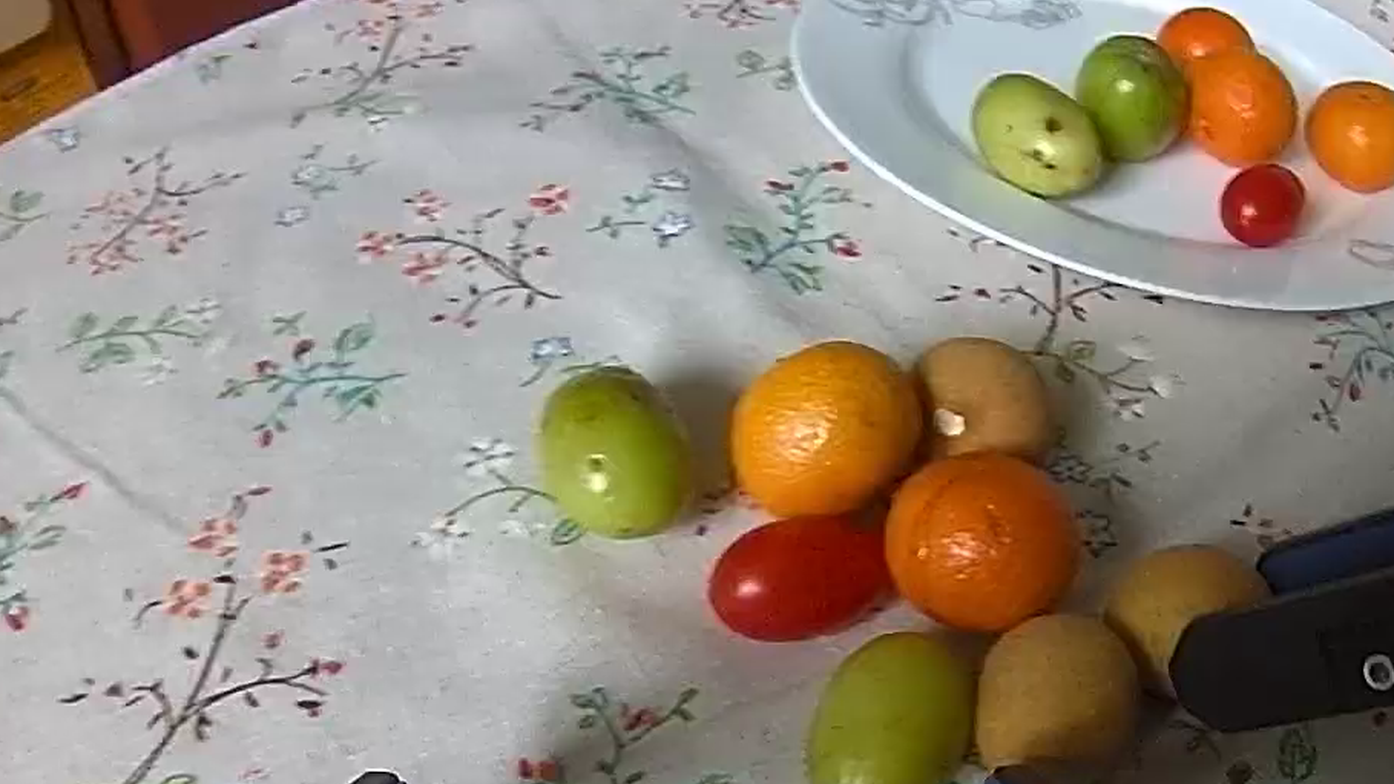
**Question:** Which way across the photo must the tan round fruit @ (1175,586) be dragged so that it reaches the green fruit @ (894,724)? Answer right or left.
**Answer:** left

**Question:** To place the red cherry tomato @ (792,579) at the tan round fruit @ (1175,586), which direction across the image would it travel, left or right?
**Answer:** right

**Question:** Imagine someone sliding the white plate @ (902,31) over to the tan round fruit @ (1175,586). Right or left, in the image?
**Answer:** right

